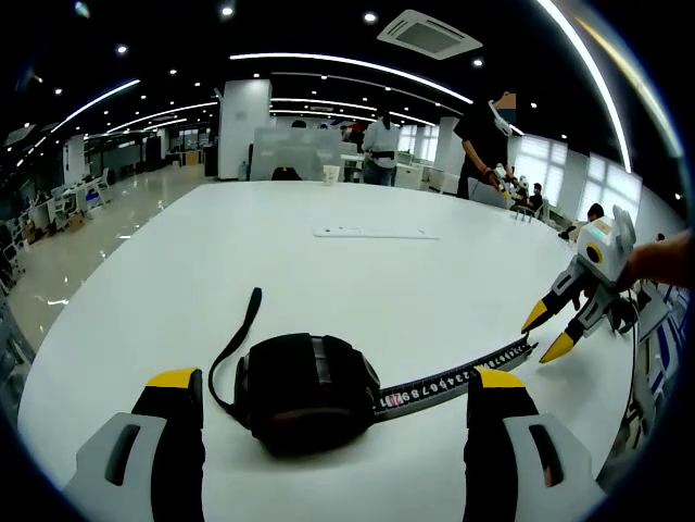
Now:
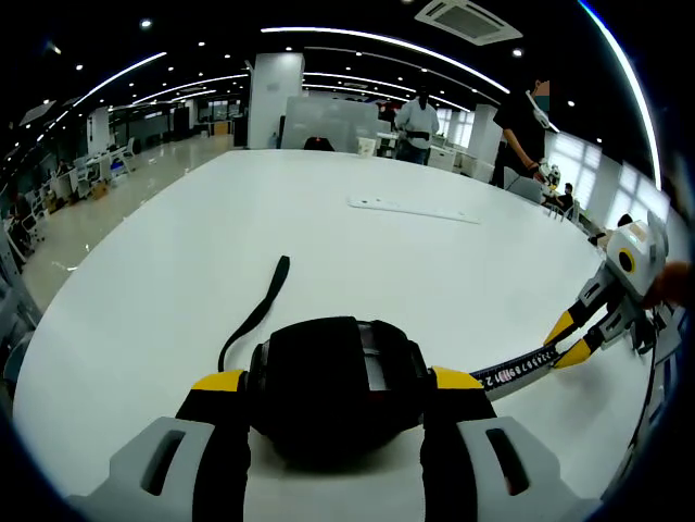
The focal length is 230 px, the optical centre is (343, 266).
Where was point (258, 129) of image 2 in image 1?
[228, 158]
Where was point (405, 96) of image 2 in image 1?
[371, 115]
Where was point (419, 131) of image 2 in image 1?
[384, 150]
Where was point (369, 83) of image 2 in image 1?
[335, 105]
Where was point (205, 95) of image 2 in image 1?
[177, 123]
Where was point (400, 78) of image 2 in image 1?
[364, 99]
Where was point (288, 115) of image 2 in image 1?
[256, 144]
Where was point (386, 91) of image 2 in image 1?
[351, 113]
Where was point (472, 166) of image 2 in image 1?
[440, 179]
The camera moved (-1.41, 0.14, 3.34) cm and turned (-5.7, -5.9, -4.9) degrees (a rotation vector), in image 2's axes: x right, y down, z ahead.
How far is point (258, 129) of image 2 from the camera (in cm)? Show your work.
Match in image 1: (228, 158)
Lens distortion: too large to triangulate
Depth by eye ≈ 356.4 cm
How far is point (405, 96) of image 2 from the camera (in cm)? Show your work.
Match in image 1: (371, 115)
Lens distortion: too large to triangulate
Depth by eye ≈ 469.7 cm
